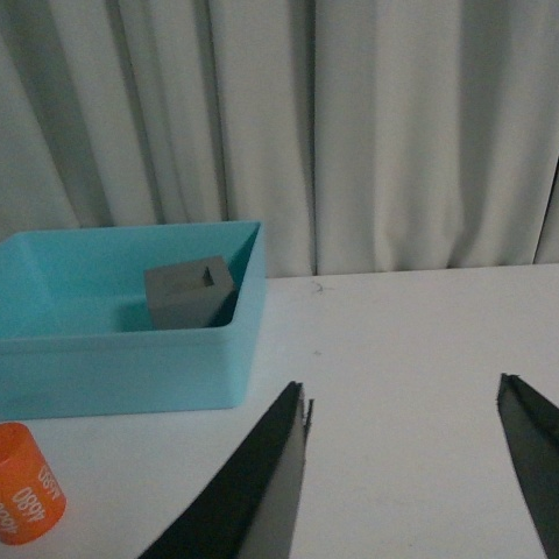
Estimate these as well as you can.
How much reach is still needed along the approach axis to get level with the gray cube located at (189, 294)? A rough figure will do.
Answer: ~33 cm.
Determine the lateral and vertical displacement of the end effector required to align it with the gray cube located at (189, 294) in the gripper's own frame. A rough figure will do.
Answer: 17 cm to the left and 18 cm down.
